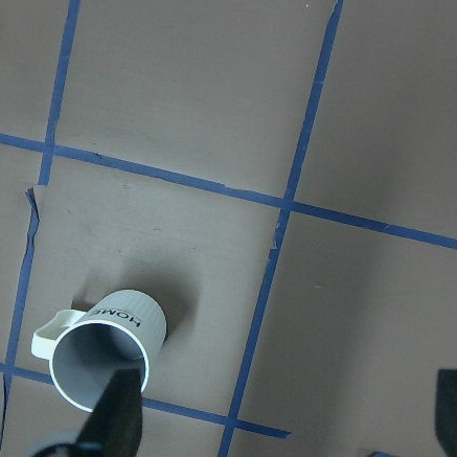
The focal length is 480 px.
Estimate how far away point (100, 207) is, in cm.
49.0
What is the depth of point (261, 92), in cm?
47.1
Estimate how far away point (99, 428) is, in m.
0.113
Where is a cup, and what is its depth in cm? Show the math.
Location: (85, 346)
Edges: (50, 371), (165, 325)
Apparent size = sqrt((165 - 50)^2 + (371 - 325)^2) = 124 px
Real size: about 11.1 cm
Distance = focal length * real size / apparent size = 480 * 11.1 / 124 = 43.0 cm
